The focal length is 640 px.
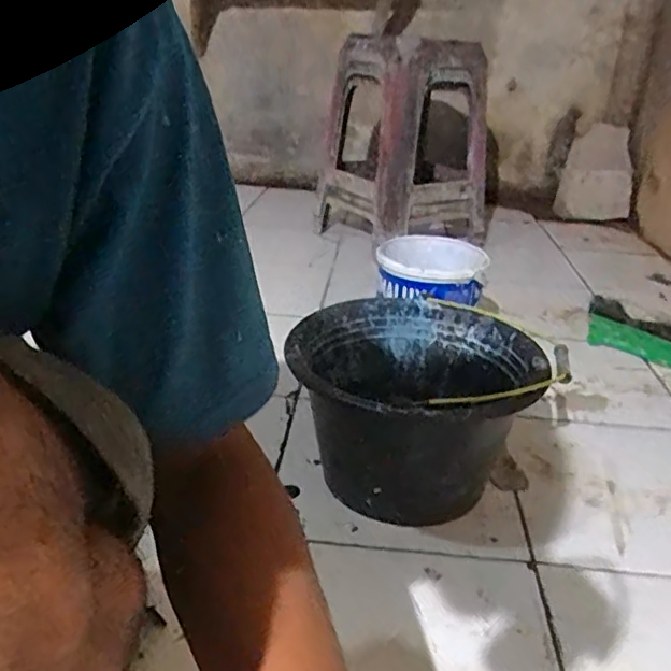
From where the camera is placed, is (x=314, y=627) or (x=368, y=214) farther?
(x=368, y=214)

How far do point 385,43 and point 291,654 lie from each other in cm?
145.8

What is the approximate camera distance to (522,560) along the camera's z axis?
2.324 ft

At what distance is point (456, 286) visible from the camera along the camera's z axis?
3.411 ft

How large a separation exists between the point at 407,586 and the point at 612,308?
0.992 meters

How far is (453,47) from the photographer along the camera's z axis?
1.445 metres

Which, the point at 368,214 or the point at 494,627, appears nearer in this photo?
the point at 494,627

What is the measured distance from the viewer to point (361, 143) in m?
2.371

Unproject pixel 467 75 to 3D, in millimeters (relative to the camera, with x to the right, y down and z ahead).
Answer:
(325, -641, 1582)

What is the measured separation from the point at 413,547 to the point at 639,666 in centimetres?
24.1

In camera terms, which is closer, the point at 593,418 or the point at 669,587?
the point at 669,587

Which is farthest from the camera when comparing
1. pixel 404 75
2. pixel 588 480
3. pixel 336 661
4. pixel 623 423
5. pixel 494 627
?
pixel 404 75

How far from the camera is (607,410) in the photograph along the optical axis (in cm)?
100.3

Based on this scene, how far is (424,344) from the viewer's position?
35.63 inches

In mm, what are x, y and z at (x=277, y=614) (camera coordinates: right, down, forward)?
(-29, 138, 318)

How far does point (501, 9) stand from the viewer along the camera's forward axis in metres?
2.071

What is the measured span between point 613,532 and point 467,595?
216 millimetres

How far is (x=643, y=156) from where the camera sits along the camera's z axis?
2.233m

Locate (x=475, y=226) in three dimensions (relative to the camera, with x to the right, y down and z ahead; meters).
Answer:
(0.382, -0.297, 1.744)

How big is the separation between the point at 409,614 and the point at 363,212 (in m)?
1.147

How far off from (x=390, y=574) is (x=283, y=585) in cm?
38.0

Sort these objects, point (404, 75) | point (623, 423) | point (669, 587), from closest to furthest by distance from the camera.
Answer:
point (669, 587)
point (623, 423)
point (404, 75)

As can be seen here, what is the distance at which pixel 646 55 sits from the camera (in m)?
2.205
